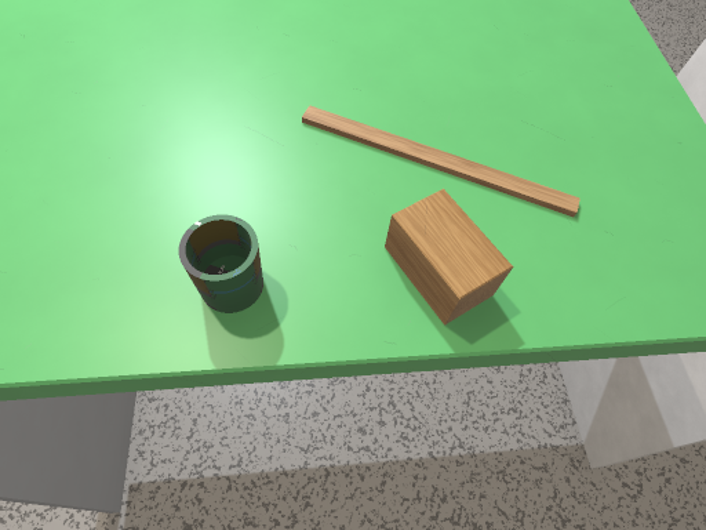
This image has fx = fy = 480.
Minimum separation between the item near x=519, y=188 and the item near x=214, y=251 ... 0.133 m
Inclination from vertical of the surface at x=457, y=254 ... 90°
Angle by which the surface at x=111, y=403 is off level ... 90°
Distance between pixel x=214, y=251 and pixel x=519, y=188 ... 0.229 m
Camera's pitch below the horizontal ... 60°
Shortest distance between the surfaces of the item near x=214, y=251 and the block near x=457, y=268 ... 0.085 m
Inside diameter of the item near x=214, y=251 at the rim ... 0.037 m
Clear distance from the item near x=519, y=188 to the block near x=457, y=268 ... 0.050 m
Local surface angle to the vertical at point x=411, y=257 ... 0°
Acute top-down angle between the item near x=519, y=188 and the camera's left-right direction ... 22°
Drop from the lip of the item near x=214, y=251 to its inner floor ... 0.039 m
